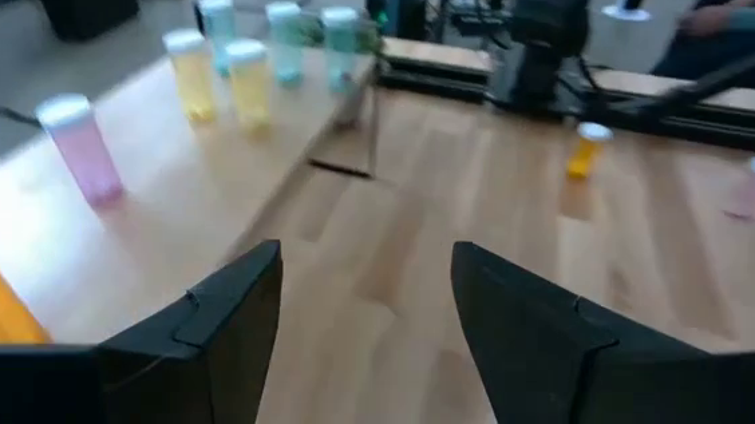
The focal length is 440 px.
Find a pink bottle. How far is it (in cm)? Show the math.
Pixel: (86, 154)
Edge pixels: (56, 97), (114, 199)
Size in the image = √((114 - 56)² + (199 - 97)²) = 117 px
Real size ≈ 6.6 cm
Distance from the camera = focal length · real size / size in the image = 440 · 6.6 / 117 = 24.8 cm
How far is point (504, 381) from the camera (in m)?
0.082
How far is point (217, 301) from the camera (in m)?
0.071
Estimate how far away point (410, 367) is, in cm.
33.4
